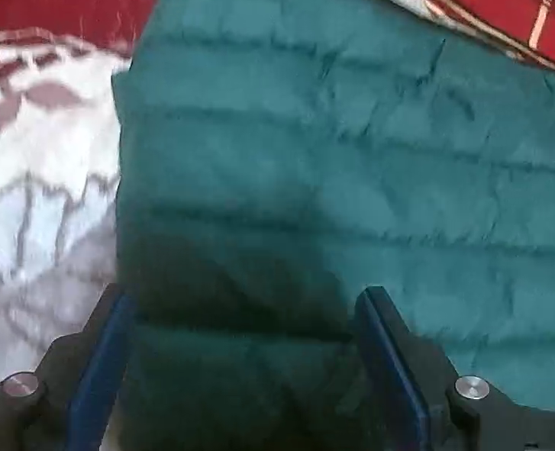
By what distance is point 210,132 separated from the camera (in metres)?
0.181

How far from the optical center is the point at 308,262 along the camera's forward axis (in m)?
0.168

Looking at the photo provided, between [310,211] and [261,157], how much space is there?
0.028 metres

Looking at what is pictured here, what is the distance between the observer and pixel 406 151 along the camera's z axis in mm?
193

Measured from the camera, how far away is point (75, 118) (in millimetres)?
295

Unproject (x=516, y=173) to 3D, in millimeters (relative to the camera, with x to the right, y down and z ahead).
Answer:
(111, -22, 198)

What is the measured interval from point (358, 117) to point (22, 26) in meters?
0.340

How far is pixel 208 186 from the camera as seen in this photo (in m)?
0.173

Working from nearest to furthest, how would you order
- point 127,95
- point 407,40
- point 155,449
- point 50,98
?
point 155,449 < point 127,95 < point 407,40 < point 50,98

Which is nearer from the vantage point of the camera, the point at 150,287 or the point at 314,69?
the point at 150,287

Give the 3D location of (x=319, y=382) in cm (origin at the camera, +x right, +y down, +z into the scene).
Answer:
(1.5, 5.3, 15.4)

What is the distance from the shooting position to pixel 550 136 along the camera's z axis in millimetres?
216

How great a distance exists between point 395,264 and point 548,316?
7.6cm

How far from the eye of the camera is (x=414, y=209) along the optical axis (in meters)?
0.182

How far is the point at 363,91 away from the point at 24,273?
7.50 inches

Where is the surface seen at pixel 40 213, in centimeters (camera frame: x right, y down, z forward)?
(-13.3, -0.5, 24.2)

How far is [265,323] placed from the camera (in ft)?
0.519

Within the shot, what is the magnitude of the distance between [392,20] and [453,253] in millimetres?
120

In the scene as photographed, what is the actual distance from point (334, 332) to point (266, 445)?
46mm

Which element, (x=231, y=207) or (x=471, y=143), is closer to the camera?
(x=231, y=207)

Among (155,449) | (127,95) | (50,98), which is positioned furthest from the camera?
(50,98)

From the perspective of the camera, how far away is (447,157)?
0.195m
